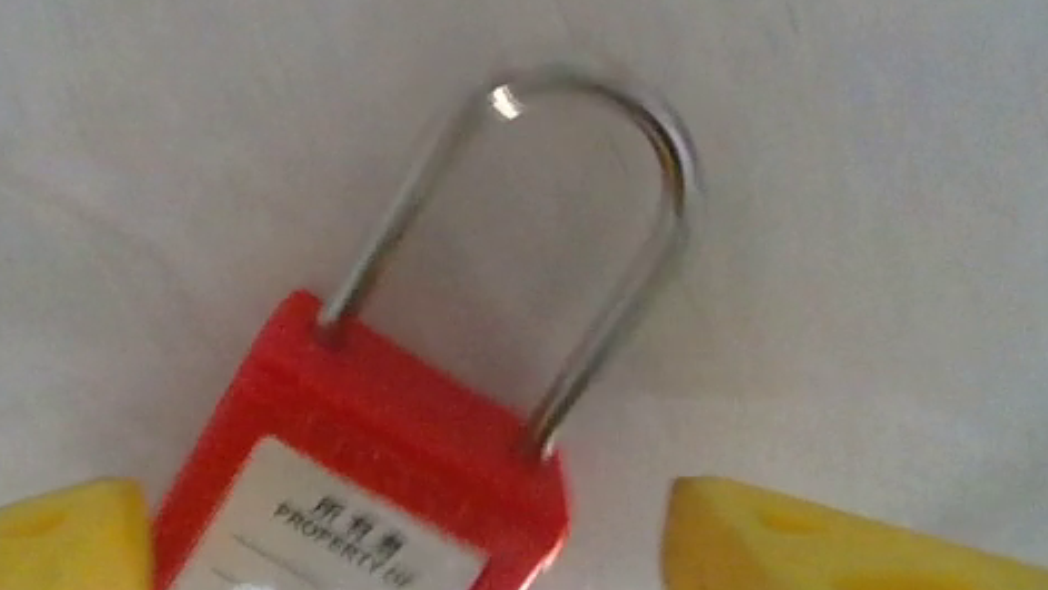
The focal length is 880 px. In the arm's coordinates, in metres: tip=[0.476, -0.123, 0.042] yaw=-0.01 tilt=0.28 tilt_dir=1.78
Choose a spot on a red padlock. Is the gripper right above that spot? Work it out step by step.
Red padlock: pixel (350, 539)
Spot straight below the gripper: (408, 502)
Offset right in the image ~ -0.006 m
Offset up in the image ~ -0.005 m
Image right, in the arm's axes = (cos(yaw), sin(yaw)) = (cos(-0.01), sin(-0.01)) = (1.000, -0.010)
Image up, in the arm's axes = (-sin(yaw), cos(yaw)) = (0.010, 1.000)
Move = offset right * image right + offset up * image up = -0.006 * (1.000, -0.010) + (-0.005) * (0.010, 1.000) = (-0.006, -0.005) m
Target = tip + move = (0.476, -0.123) + (-0.006, -0.005) = (0.470, -0.128) m
Length of the move = sqrt((-0.006)**2 + (-0.005)**2) = 0.008 m
Lined up (within 0.02 m)? 0.008 < 0.02, so yes
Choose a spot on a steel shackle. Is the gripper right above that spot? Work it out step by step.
Steel shackle: pixel (604, 228)
Spot straight below the gripper: (408, 502)
Offset right in the image ~ 0.023 m
Offset up in the image ~ 0.028 m
Image right, in the arm's axes = (cos(yaw), sin(yaw)) = (cos(-0.01), sin(-0.01)) = (1.000, -0.010)
Image up, in the arm's axes = (-sin(yaw), cos(yaw)) = (0.010, 1.000)
Move = offset right * image right + offset up * image up = 0.023 * (1.000, -0.010) + 0.028 * (0.010, 1.000) = (0.023, 0.028) m
Target = tip + move = (0.476, -0.123) + (0.023, 0.028) = (0.499, -0.095) m
Length of the move = sqrt(0.023**2 + 0.028**2) = 0.036 m
Lined up (within 0.02 m)? 0.036 >= 0.02, so no
